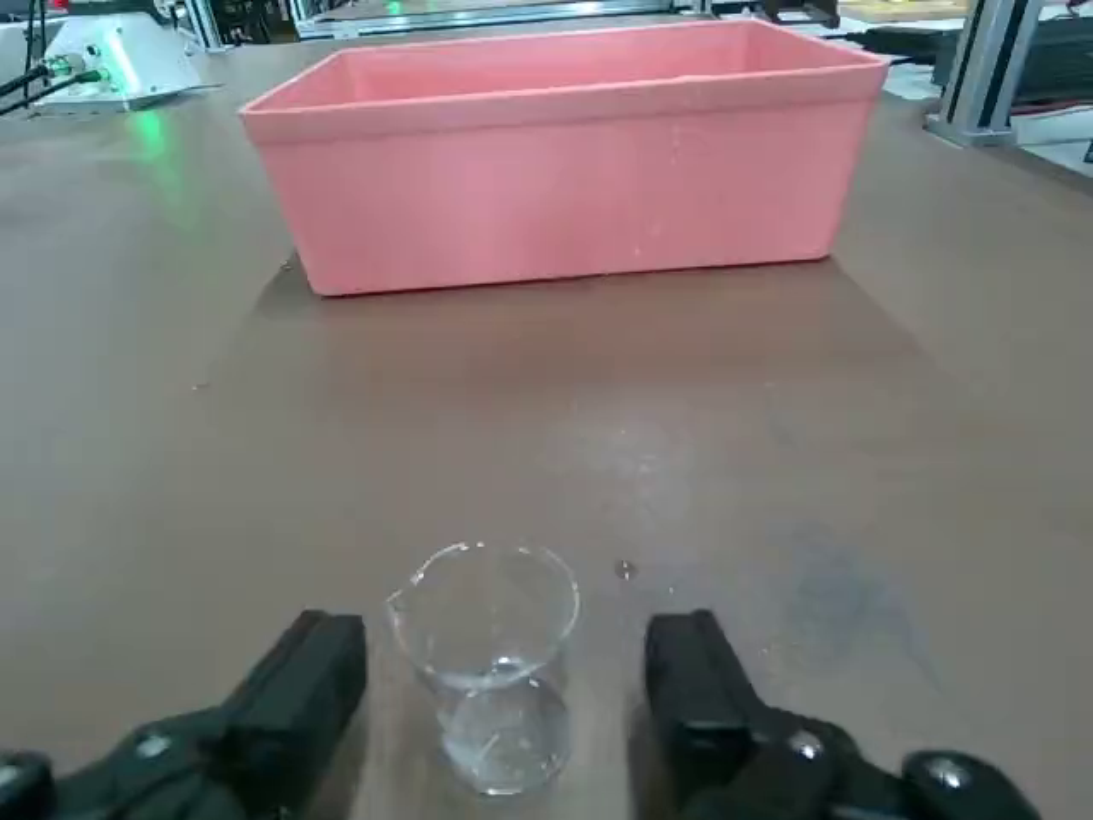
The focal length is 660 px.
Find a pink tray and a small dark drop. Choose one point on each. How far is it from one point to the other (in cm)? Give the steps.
Pink tray: pixel (564, 190), depth: about 34.3 cm
Small dark drop: pixel (624, 569), depth: about 20.5 cm
Gap in the image plane: about 16.6 cm
Depth gap = 34.3 - 20.5 = 13.8 cm
Straight-line distance = sqrt(gap in the image plane^2 + depth gap^2) = sqrt(16.6^2 + 13.8^2) = 21.6 cm
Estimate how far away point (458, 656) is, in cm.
18.3
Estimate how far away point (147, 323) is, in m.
0.369
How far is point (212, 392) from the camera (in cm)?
30.5
